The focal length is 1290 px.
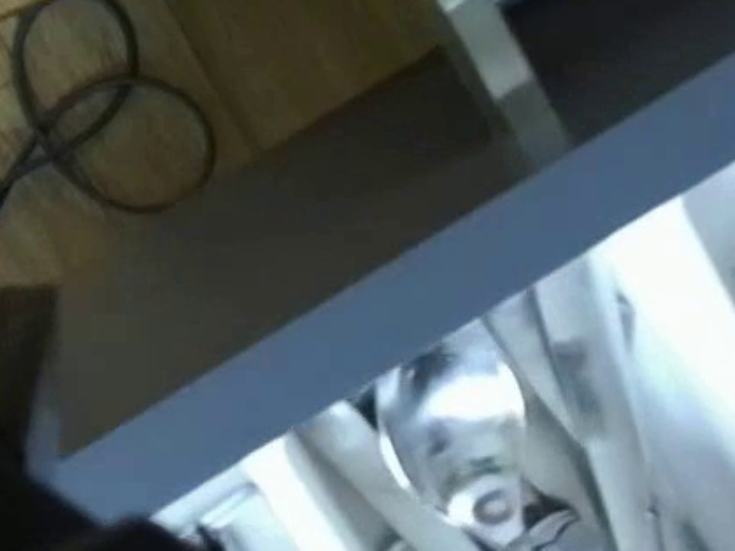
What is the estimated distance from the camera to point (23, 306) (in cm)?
14.3

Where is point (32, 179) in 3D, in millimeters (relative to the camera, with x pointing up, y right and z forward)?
(82, -288, 1077)

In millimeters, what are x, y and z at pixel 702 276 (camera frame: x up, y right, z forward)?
(0, 85, 354)

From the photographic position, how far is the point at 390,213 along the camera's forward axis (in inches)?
10.07

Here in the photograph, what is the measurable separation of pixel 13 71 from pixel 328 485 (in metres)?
0.78

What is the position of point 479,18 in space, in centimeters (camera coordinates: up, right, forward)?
(5.4, 2.3, 27.3)

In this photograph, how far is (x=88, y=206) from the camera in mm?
1095

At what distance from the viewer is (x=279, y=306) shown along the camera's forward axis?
0.23 m

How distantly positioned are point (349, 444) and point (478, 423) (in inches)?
1.38

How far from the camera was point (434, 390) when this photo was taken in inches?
13.89

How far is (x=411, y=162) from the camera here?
0.935ft

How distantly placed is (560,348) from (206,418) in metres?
0.18

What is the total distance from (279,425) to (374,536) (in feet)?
0.53

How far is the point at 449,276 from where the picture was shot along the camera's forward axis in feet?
0.75

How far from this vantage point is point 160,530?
97 millimetres

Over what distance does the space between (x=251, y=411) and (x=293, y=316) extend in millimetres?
18

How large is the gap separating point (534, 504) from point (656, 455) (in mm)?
42

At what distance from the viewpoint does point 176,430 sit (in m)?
0.22
